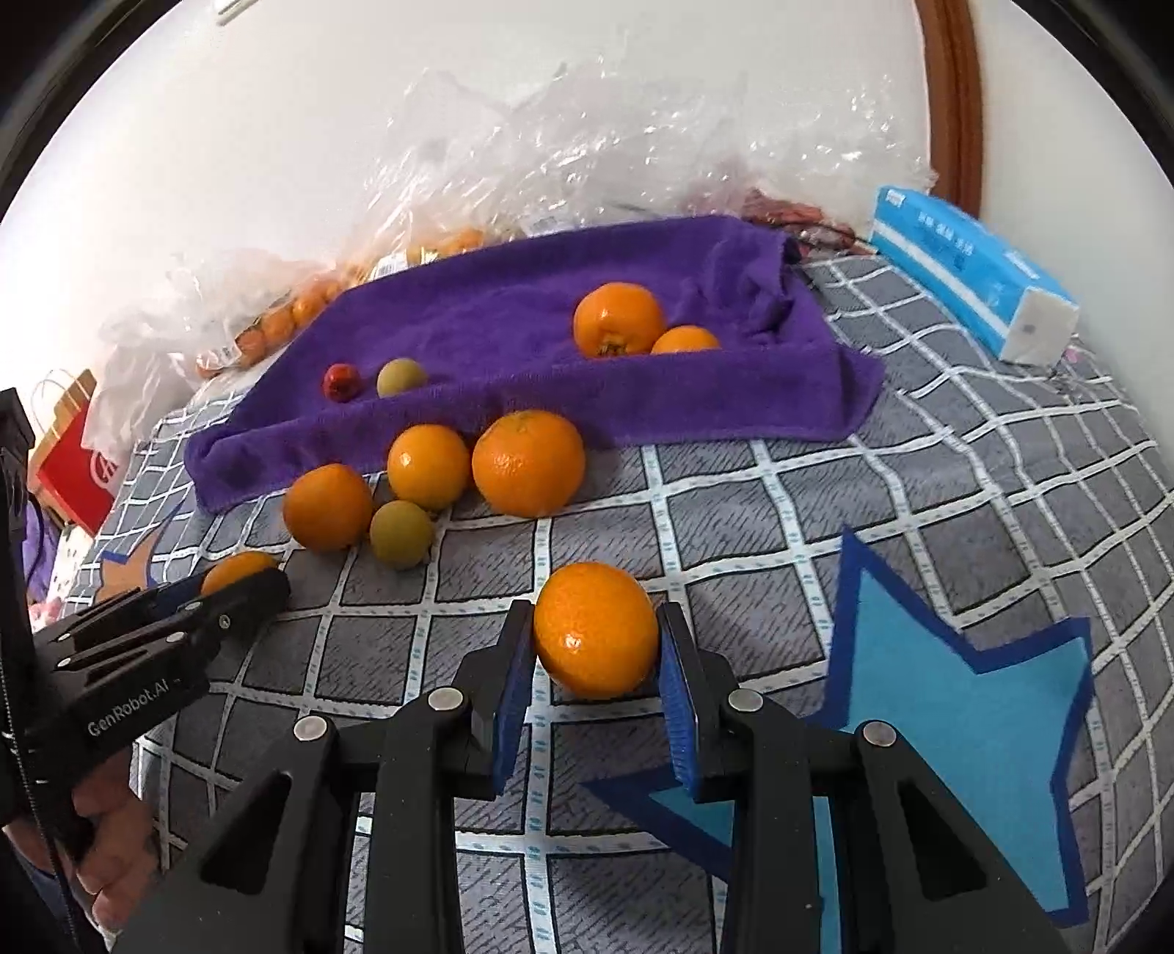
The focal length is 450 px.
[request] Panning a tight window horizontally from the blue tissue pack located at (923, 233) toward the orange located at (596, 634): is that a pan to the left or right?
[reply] Left
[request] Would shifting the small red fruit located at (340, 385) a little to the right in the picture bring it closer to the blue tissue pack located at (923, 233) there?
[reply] Yes
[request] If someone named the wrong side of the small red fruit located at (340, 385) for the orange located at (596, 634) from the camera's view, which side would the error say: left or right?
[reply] Left
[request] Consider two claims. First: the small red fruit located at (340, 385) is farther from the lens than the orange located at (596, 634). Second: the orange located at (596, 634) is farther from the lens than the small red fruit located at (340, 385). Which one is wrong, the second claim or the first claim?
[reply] The second claim
